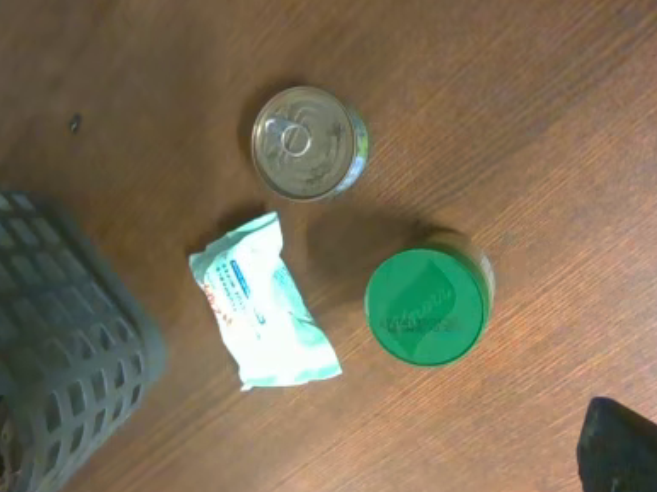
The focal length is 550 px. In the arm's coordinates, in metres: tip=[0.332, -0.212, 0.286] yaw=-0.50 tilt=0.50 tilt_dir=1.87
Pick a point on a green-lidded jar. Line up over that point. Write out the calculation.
Green-lidded jar: pixel (431, 285)
Where the gripper would land: (453, 254)
Offset right in the image ≈ -0.011 m
Offset up in the image ≈ -0.016 m
Image right, in the arm's axes = (cos(yaw), sin(yaw)) = (cos(-0.50), sin(-0.50)) = (0.878, -0.479)
Image up, in the arm's axes = (-sin(yaw), cos(yaw)) = (0.479, 0.878)
Move = offset right × image right + offset up × image up = -0.011 × (0.878, -0.479) + (-0.016) × (0.479, 0.878) = (-0.017, -0.009) m
New position = tip + move = (0.332, -0.212) + (-0.017, -0.009) = (0.315, -0.221) m
Distance to move = √((-0.017)² + (-0.009)²) = 0.019 m
Lined up before the move (within 0.02 m)? 0.019 < 0.02, so yes
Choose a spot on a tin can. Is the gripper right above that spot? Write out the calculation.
Tin can: pixel (310, 133)
Where the gripper would land: (453, 254)
Offset right in the image ≈ -0.098 m
Offset up in the image ≈ 0.069 m
Image right, in the arm's axes = (cos(yaw), sin(yaw)) = (cos(-0.50), sin(-0.50)) = (0.878, -0.479)
Image up, in the arm's axes = (-sin(yaw), cos(yaw)) = (0.479, 0.878)
Move = offset right × image right + offset up × image up = -0.098 × (0.878, -0.479) + 0.069 × (0.479, 0.878) = (-0.053, 0.108) m
New position = tip + move = (0.332, -0.212) + (-0.053, 0.108) = (0.279, -0.104) m
Distance to move = √((-0.053)² + 0.108²) = 0.120 m
Lined up (within 0.02 m)? 0.120 ≥ 0.02, so no
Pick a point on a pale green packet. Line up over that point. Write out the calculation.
Pale green packet: pixel (271, 336)
Where the gripper would land: (453, 254)
Offset right in the image ≈ -0.125 m
Offset up in the image ≈ -0.069 m
Image right, in the arm's axes = (cos(yaw), sin(yaw)) = (cos(-0.50), sin(-0.50)) = (0.878, -0.479)
Image up, in the arm's axes = (-sin(yaw), cos(yaw)) = (0.479, 0.878)
Move = offset right × image right + offset up × image up = -0.125 × (0.878, -0.479) + (-0.069) × (0.479, 0.878) = (-0.143, -0.001) m
New position = tip + move = (0.332, -0.212) + (-0.143, -0.001) = (0.189, -0.213) m
Distance to move = √((-0.143)² + (-0.001)²) = 0.143 m
Lined up before the move (within 0.02 m)? 0.143 ≥ 0.02, so no
